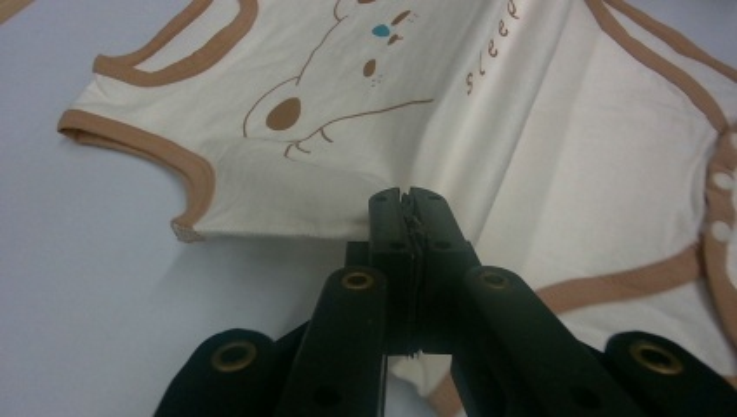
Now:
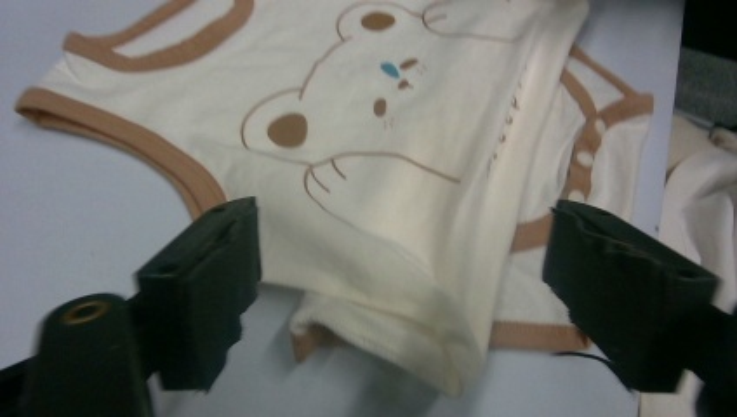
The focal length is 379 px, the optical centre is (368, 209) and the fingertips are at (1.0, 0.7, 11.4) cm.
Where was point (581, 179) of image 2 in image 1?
[722, 205]
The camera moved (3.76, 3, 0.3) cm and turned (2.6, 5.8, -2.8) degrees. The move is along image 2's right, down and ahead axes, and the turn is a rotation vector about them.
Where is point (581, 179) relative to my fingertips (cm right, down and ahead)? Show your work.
Match in image 1: (722, 205)
Lens distortion: small
With the camera's turn undone = (722, 205) rotated by (-2.6, -5.8, 2.8) degrees = (656, 237)
Disparity in x = 656 - 581 = 75 px
Pixels from centre = 656 - 368 = 288 px
Depth = (focal length * move right - pixels from centre * move ahead) / disparity = (379 * 3.76 - 288 * 0.3) / 75 = (1425.04 - 86.4) / 75 = 1338.64 / 75 = 17.8 cm
Right of the camera = (x - centre x) * depth / focal length = (581 - 368) * 17.8 / 379 = 10.0 cm
Down from the camera = (y - centre y) * depth / focal length = (179 - 209) * 17.8 / 379 = -1.4 cm
From the fingertips = (right, down, depth) - fingertips = (10.0, -1.4, 17.8) - (1.0, 0.7, 11.4) = (9.0, -2.1, 6.4) cm
Would closing now pinch that exact spot? no
